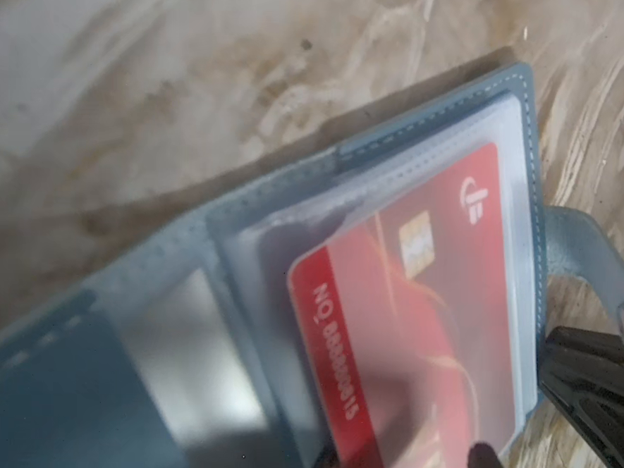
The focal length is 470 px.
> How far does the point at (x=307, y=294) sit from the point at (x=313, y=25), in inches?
1.7 in or so.
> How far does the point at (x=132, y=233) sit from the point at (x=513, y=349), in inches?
3.9 in or so.
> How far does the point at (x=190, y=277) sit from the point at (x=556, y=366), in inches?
4.3 in or so.
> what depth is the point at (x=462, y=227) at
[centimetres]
The point at (x=462, y=227) sits about 10.0 cm away.
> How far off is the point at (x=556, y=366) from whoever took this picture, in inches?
The camera is 5.2 in from the point at (x=556, y=366).
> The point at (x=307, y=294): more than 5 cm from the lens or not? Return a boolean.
true
